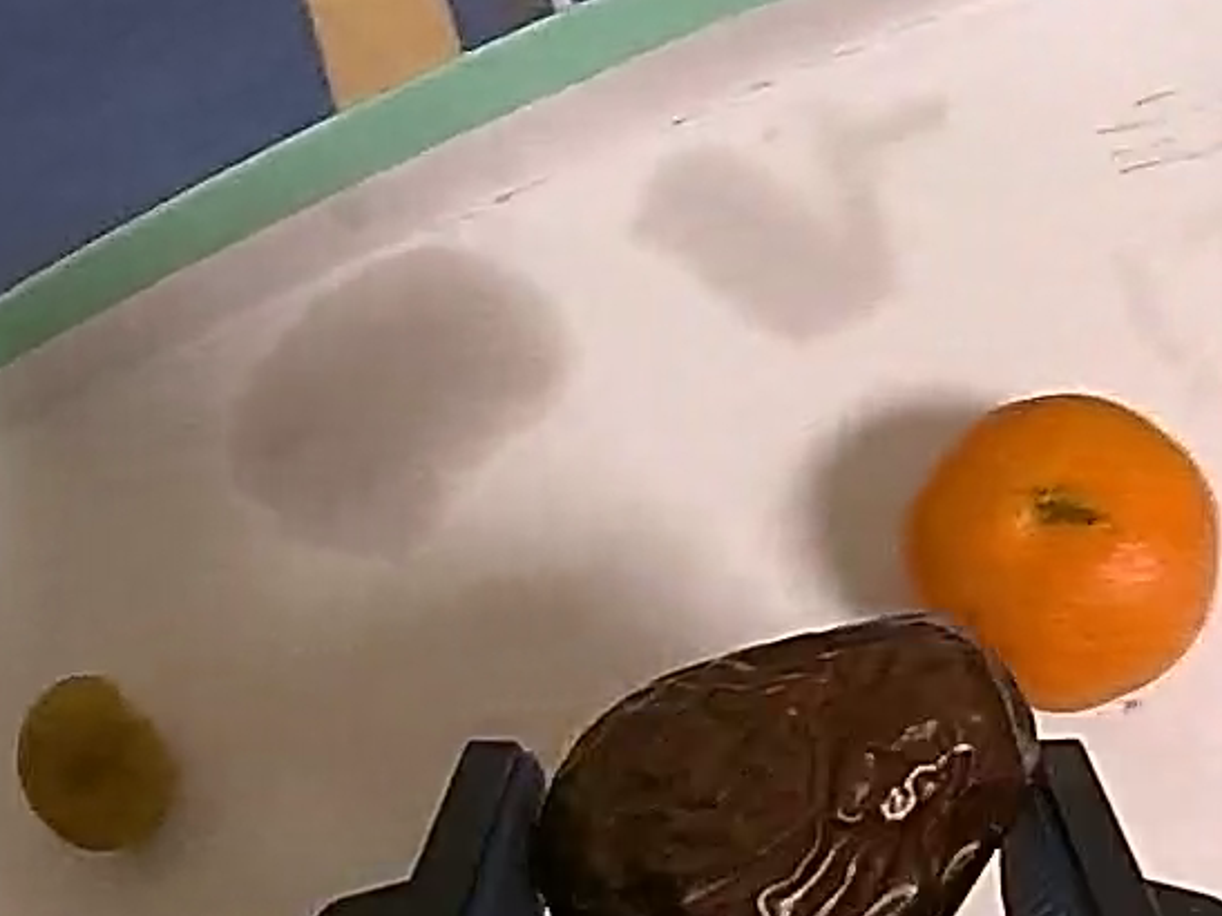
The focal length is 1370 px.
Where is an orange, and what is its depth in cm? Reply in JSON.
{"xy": [1057, 530], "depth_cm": 15.3}
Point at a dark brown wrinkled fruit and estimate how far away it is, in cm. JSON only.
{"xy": [760, 832], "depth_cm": 10.4}
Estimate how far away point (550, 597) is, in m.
0.198
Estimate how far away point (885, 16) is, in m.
0.216
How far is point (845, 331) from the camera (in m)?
0.203
